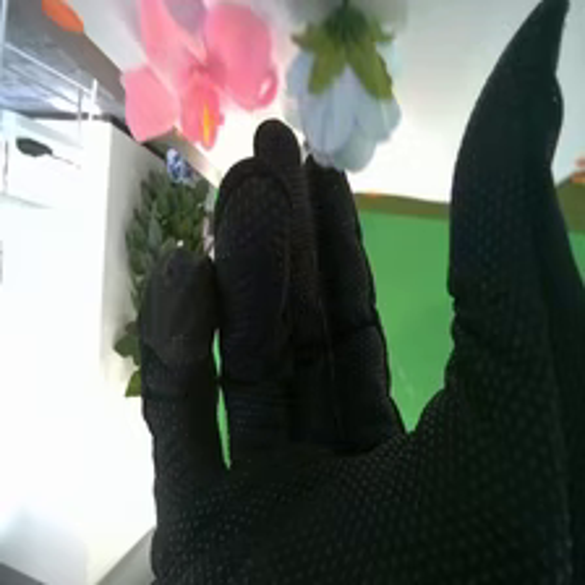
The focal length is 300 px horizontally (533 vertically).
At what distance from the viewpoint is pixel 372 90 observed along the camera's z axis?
109 mm

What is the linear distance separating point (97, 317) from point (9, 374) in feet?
2.475

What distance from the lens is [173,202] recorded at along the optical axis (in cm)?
271.6

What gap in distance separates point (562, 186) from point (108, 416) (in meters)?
3.065

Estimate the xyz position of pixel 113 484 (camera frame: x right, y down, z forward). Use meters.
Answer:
(-1.659, 0.997, 2.671)

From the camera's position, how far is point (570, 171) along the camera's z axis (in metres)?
0.204

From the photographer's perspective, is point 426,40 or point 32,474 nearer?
point 426,40

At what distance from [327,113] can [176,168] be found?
3007 millimetres

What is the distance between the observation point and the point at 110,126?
248.4cm

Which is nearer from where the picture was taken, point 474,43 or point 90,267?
point 474,43

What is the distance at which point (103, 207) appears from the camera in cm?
245.5

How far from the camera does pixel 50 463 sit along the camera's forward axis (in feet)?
7.911

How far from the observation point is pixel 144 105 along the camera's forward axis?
0.150 m

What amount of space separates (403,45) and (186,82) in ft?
0.334

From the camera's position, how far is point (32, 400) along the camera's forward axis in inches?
94.82

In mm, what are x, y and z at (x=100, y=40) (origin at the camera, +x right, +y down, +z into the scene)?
(-106, -77, 159)

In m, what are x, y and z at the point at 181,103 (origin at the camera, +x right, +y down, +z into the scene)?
(-0.056, -0.052, 0.144)

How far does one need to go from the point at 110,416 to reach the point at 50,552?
0.717 metres

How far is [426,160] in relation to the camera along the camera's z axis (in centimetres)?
22.8

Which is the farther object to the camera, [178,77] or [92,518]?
[92,518]

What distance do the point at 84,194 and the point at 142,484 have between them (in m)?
1.661
